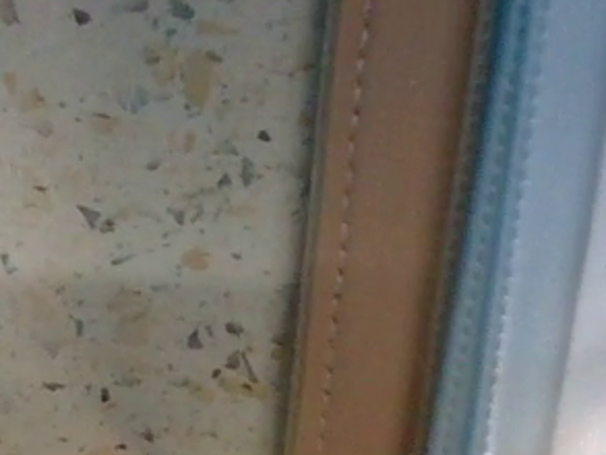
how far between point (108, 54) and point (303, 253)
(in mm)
31mm

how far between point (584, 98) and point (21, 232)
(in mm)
61mm

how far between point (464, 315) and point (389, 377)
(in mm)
13mm

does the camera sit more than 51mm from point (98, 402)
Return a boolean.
True

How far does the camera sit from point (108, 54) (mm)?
83mm

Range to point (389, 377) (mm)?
97mm

